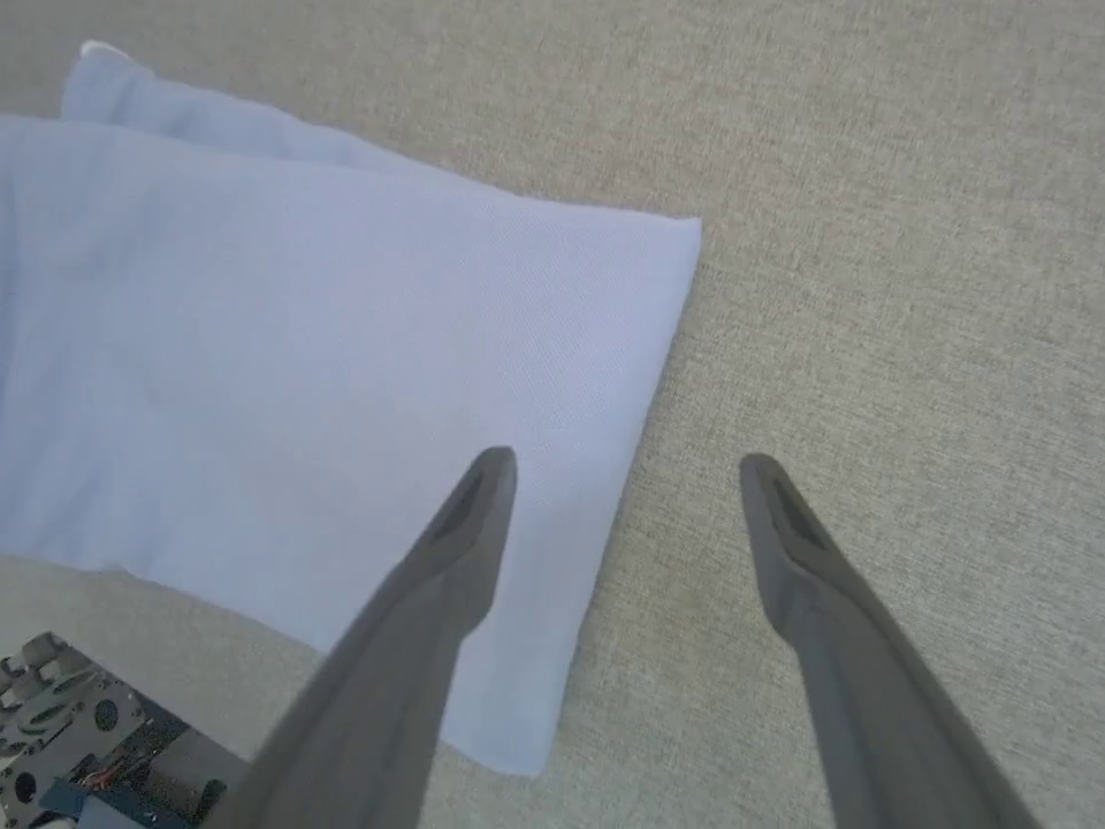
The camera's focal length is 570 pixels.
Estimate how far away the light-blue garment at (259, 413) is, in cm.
18.3
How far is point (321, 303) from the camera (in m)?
0.168
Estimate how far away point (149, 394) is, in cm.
17.2
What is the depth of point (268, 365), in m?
0.168
